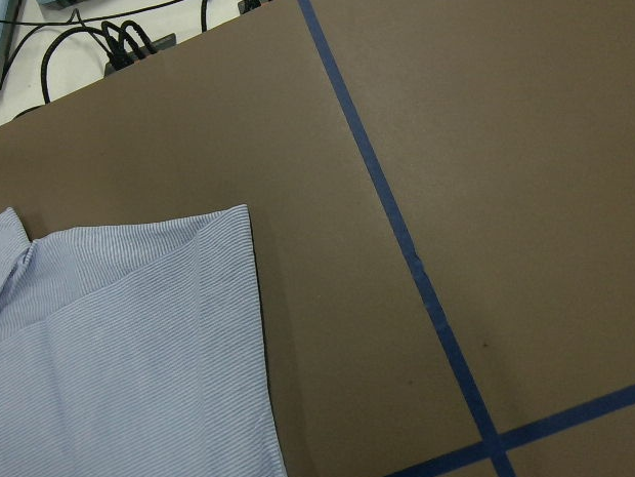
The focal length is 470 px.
- At what distance from the camera does pixel (412, 222) appear?
A. 8 inches B. 14 inches C. 4 inches D. 3 inches
- B
- Find the distance between pixel (470, 204) and the camera.
A. 9 inches B. 13 inches C. 4 inches D. 6 inches
- B
- Please report the distance between the lens and pixel (80, 321).
A. 15 inches B. 8 inches C. 2 inches D. 4 inches
- A
